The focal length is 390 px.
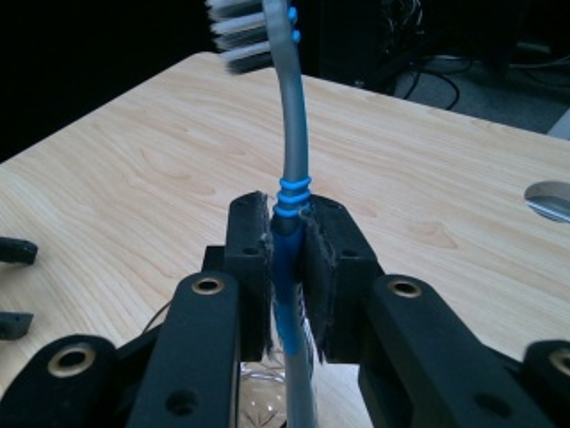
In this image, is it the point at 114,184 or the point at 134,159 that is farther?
the point at 134,159

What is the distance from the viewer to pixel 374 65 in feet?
4.85

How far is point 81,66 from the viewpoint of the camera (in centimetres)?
68.9

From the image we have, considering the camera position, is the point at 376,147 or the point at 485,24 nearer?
the point at 376,147

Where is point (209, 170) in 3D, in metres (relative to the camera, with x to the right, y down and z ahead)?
(-0.081, -0.047, 0.408)

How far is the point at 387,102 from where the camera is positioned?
459 millimetres

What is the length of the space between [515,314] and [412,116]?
0.789ft

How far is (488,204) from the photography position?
13.16 inches

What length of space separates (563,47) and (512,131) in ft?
5.22

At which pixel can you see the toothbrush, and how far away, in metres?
(291, 168), 0.093 metres

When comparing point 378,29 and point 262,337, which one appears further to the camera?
point 378,29

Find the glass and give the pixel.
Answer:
[264,402]

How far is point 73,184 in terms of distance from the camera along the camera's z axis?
419mm

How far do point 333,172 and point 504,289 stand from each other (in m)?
0.17

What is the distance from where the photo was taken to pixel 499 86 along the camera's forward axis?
1612 millimetres

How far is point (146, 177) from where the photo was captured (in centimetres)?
41.2

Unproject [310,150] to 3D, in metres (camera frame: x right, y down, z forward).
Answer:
(0.026, -0.067, 0.412)

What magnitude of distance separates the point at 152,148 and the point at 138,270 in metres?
0.18

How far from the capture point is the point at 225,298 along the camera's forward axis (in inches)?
2.70
